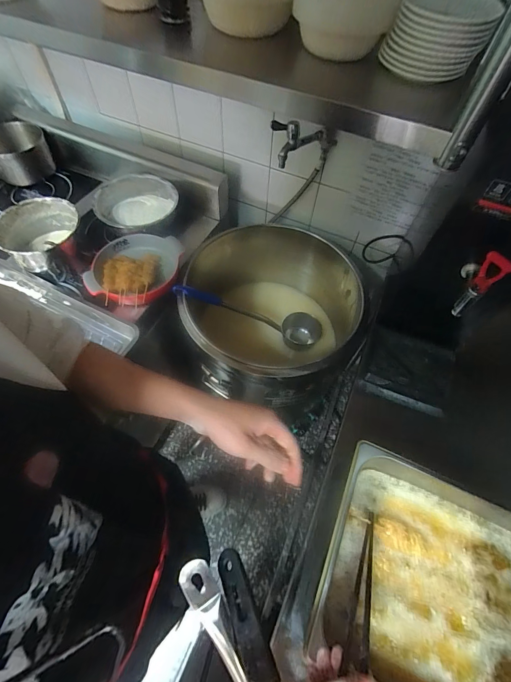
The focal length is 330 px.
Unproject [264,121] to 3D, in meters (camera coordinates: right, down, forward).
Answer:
(0.023, -0.526, 0.759)

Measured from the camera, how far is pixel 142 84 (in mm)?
855

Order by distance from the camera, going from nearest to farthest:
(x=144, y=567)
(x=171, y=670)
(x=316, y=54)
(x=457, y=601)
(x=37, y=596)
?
(x=37, y=596) < (x=144, y=567) < (x=457, y=601) < (x=316, y=54) < (x=171, y=670)

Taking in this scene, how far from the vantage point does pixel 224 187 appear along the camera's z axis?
2.951 ft

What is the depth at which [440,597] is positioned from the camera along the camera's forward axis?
46.5 cm

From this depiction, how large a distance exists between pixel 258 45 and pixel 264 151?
0.269 meters

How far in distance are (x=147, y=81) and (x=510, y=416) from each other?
4.203 ft

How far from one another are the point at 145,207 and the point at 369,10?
28.11 inches

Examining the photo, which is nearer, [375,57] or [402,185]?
[375,57]

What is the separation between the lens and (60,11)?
664mm

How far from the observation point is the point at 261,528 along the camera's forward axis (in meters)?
1.282

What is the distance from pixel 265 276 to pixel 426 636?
972mm

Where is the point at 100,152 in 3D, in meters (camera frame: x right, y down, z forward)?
(-0.468, -0.574, 0.972)

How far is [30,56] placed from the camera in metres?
0.956

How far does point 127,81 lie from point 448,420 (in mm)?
1273

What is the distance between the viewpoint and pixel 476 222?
1.707 feet

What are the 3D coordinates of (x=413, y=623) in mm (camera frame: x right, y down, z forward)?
(205, 362, 448)

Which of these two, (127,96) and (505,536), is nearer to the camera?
(505,536)

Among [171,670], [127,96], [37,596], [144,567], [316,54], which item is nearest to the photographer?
[37,596]

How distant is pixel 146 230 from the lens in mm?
869

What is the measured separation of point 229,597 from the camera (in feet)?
1.482

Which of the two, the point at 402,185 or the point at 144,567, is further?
the point at 402,185

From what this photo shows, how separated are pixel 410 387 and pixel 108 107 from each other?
1.146 metres
